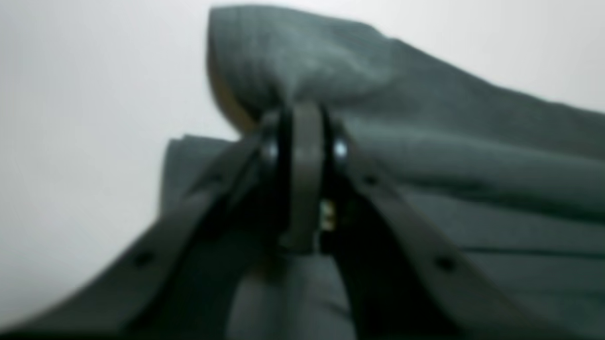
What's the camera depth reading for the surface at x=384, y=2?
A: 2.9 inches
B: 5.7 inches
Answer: B
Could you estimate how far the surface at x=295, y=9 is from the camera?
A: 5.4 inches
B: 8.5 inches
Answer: A
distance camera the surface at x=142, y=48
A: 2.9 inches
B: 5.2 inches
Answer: B
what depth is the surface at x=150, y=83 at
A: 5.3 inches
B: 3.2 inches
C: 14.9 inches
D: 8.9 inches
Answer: A
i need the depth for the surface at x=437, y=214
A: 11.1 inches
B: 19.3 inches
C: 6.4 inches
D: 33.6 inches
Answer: C
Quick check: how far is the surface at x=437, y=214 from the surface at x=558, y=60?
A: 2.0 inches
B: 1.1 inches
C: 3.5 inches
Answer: C
